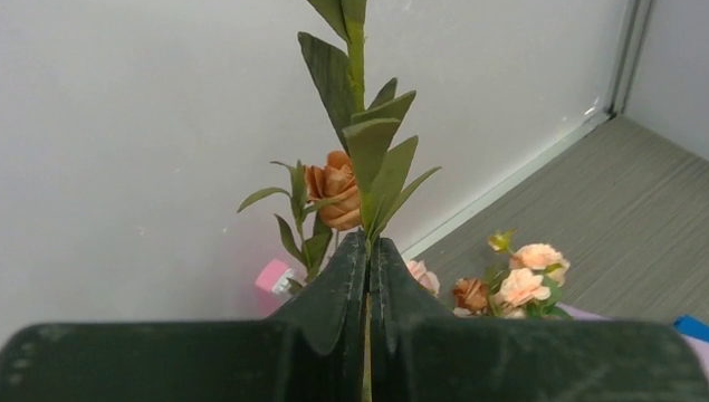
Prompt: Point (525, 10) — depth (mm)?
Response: 609 millimetres

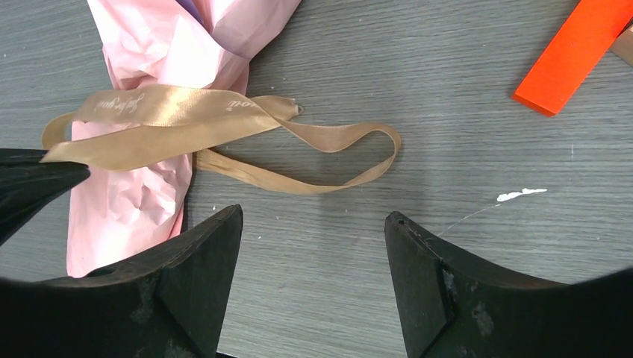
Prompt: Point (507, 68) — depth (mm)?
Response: 196 millimetres

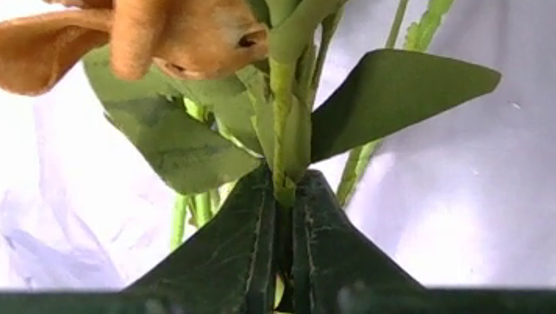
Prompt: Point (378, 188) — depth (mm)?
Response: 212 millimetres

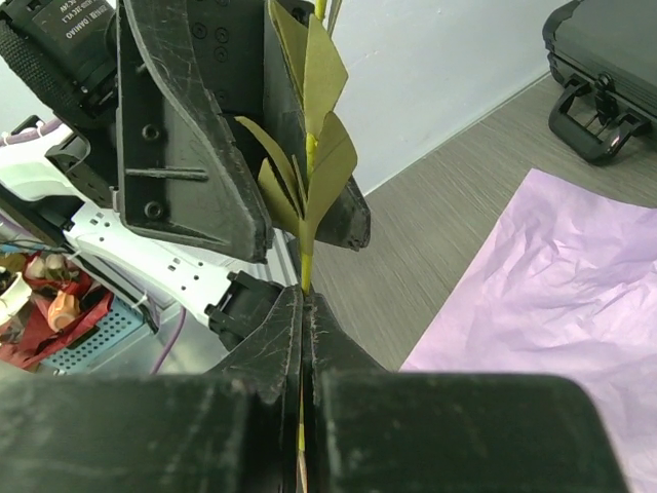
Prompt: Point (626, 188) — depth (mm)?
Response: 509 millimetres

